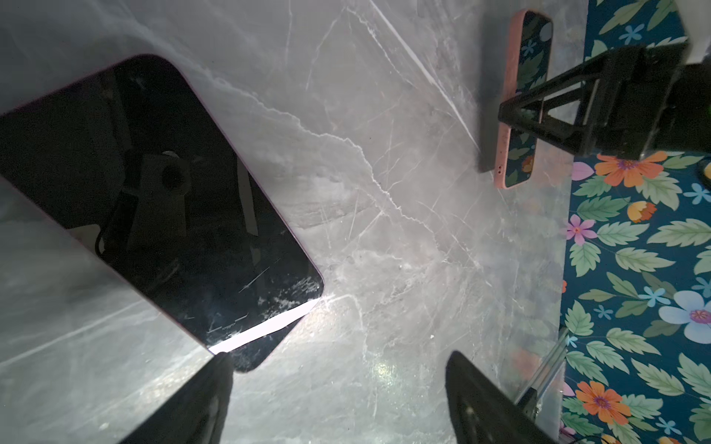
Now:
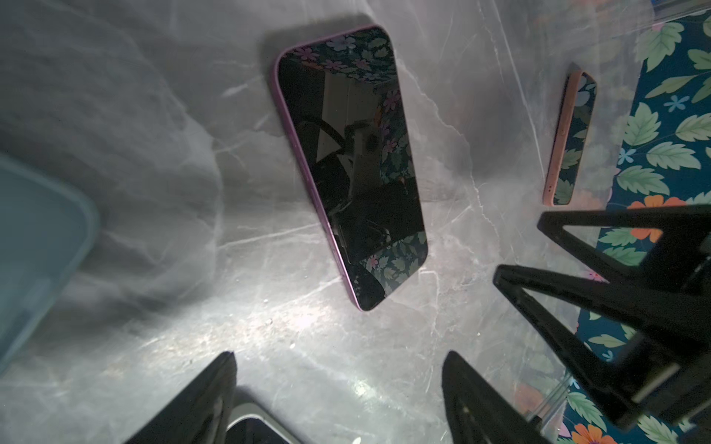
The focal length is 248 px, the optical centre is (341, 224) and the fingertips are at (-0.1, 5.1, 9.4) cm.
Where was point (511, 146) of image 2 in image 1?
[423, 132]
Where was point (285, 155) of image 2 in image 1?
[62, 238]
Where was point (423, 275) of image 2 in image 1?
[334, 303]
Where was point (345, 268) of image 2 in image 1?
[197, 338]
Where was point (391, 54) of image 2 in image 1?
[186, 83]
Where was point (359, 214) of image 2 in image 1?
[195, 277]
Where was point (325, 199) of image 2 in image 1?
[132, 276]
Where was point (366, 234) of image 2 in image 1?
[226, 294]
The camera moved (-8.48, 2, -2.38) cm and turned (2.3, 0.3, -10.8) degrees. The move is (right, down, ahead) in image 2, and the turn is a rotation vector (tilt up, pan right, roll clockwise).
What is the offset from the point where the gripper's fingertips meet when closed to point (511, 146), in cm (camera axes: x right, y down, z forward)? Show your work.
In image 1: (423, 132)
Lens distortion: small
With the camera's turn undone = (423, 132) rotated by (-2.3, -0.3, 10.8) degrees = (435, 160)
Disparity in x = 435 − 511 = -76 px
Pixels from centre = 435 − 341 = 94 px
Depth = (focal length × move right − pixels from centre × move ahead) / disparity = (248 × (-8.48) − 94 × (-2.38)) / (-76) = (-2103.04 − (-223.72)) / (-76) = -1879.32 / (-76) = 24.7 cm
Right of the camera ≈ 17.0 cm
Down from the camera ≈ -7.3 cm
From the fingertips = (right, down, depth) − fingertips = (17.0, -7.3, 24.7) − (-0.1, 5.1, 9.4) = (17.1, -12.4, 15.3) cm
Would the fingertips close on that exact spot? no
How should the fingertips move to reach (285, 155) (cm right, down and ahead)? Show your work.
In image 1: (62, 238)
Lens distortion: small
With the camera's turn undone = (62, 238) rotated by (-2.3, -0.3, 10.8) degrees = (61, 195)
Disparity in x = 61 − 285 = -224 px
Pixels from centre = 61 − 341 = -280 px
Depth = (focal length × move right − pixels from centre × move ahead) / disparity = (248 × (-8.48) − (-280) × (-2.38)) / (-224) = (-2103.04 − 666.4) / (-224) = -2769.44 / (-224) = 12.4 cm
Right of the camera ≈ -2.8 cm
Down from the camera ≈ -3.2 cm
From the fingertips = (right, down, depth) − fingertips = (-2.8, -3.2, 12.4) − (-0.1, 5.1, 9.4) = (-2.7, -8.3, 3.0) cm
Would the fingertips close on that exact spot? no
